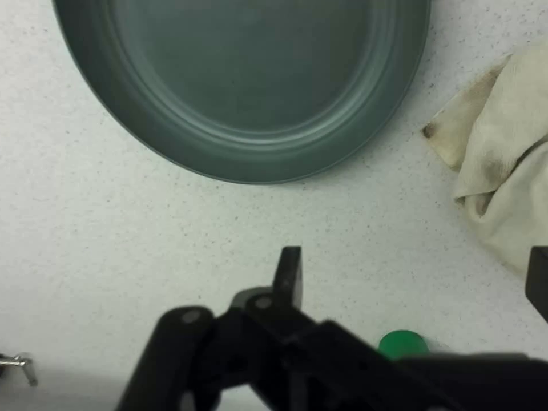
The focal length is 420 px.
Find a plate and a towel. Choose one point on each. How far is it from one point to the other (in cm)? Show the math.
Plate: at (250, 75), depth ≈ 32.6 cm
Towel: at (527, 113), depth ≈ 32.6 cm
Offset in the image plane ≈ 21.7 cm
Depth offset = 32.6 - 32.6 = 0.0 cm
Distance = √(offset in the image plane² + depth offset²) = √(21.7² + 0.0²) = 21.7 cm
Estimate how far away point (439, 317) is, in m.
0.438
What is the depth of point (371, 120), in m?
0.321
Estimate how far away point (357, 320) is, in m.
0.444
